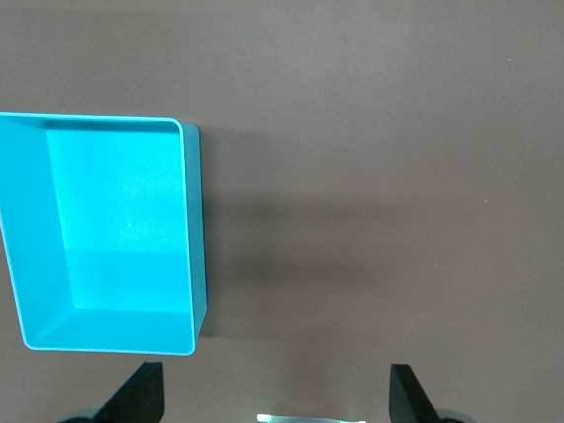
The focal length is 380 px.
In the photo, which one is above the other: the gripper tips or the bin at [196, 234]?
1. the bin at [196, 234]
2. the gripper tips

1

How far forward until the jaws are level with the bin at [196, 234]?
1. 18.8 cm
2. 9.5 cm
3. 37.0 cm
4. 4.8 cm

3

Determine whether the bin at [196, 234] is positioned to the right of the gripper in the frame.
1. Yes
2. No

2

